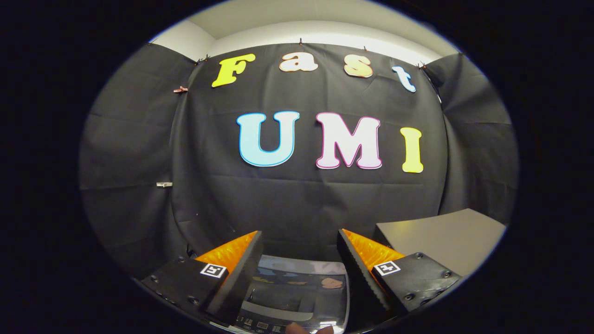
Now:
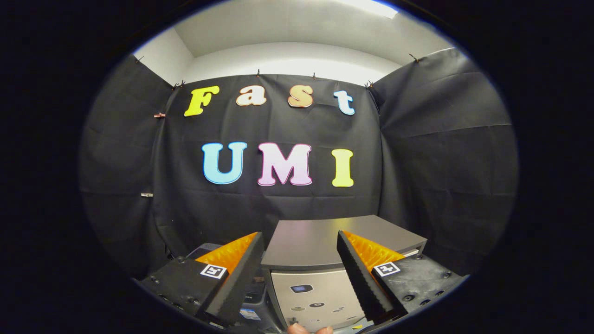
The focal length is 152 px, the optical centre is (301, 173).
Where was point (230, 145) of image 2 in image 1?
[276, 116]
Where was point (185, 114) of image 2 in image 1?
[214, 84]
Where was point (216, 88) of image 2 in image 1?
[251, 56]
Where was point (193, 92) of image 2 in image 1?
[221, 62]
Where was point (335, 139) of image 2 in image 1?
[402, 116]
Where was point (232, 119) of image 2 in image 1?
[276, 86]
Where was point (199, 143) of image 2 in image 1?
[234, 114]
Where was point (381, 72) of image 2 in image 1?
[428, 57]
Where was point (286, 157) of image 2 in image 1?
[351, 132]
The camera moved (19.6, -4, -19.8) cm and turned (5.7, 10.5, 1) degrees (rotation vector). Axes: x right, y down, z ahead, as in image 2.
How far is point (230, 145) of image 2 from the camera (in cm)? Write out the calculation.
Match in image 1: (276, 116)
Lens distortion: too large to triangulate
Estimated depth ≈ 85.6 cm
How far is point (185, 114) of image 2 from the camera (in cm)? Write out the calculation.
Match in image 1: (214, 84)
Lens distortion: too large to triangulate
Estimated depth ≈ 82.8 cm
